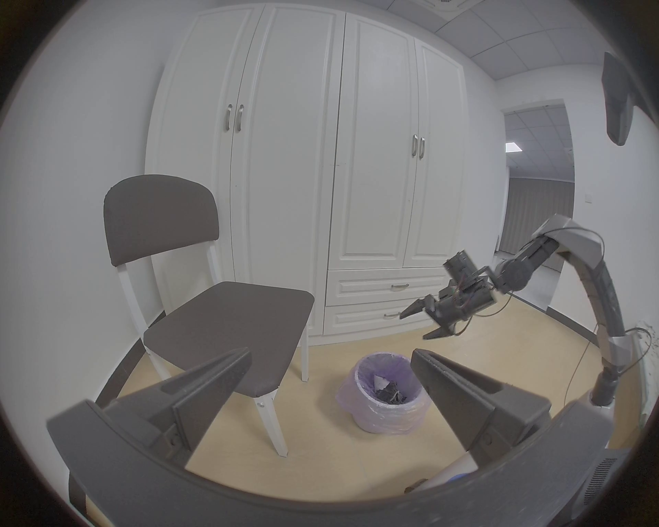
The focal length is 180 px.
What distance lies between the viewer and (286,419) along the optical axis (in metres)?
0.514

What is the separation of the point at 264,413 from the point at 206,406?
1.141ft

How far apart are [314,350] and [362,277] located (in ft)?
1.533

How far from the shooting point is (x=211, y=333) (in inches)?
13.47

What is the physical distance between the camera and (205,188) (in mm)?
501

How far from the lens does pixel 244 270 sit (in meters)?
0.701

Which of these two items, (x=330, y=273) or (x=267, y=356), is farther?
(x=330, y=273)

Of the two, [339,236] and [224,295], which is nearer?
[224,295]

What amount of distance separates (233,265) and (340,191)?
532mm

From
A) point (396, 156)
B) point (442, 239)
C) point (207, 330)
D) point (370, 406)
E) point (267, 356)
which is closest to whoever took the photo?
point (267, 356)

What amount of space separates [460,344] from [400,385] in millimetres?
702

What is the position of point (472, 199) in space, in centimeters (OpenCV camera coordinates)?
(88.1, -40.0, 87.0)

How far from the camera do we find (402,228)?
810 millimetres

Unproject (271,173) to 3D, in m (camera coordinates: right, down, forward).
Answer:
(-0.217, -0.340, 0.608)

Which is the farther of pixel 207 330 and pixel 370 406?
pixel 370 406

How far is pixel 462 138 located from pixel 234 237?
1.283 m

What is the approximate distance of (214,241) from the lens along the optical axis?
1.924ft

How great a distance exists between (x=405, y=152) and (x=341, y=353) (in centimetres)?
104.3

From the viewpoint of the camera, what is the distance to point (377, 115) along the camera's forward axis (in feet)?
2.003

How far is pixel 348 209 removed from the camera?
72.2cm

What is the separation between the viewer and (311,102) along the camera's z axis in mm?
543

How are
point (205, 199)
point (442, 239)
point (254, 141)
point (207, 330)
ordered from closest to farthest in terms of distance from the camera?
point (207, 330) < point (205, 199) < point (254, 141) < point (442, 239)

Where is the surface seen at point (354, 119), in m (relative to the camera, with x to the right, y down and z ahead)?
(0.102, -0.593, 0.601)
